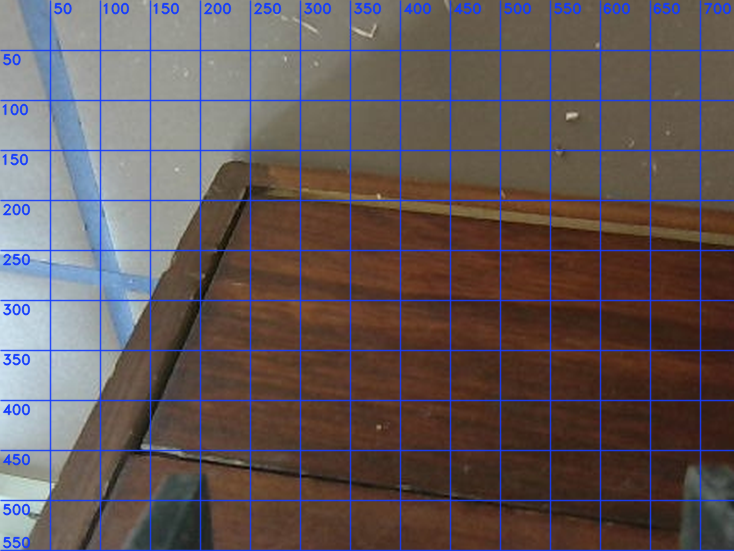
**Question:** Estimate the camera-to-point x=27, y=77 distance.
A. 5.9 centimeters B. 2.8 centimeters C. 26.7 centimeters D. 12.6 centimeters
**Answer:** C

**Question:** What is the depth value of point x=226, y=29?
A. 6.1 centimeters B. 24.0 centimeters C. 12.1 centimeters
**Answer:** B

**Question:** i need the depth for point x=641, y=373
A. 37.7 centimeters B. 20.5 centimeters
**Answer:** B

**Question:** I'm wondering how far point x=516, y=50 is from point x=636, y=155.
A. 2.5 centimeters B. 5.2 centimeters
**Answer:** B

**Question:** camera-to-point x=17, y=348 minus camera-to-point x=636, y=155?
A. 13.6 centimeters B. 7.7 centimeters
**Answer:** A

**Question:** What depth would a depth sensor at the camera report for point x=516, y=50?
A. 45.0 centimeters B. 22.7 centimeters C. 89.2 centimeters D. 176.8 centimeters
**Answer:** B

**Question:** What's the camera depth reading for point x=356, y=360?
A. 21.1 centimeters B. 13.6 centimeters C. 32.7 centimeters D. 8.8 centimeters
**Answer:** A

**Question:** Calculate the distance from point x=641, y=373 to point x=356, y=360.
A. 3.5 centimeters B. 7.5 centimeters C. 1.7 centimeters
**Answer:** B

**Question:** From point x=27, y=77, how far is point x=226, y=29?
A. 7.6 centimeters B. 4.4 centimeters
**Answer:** A

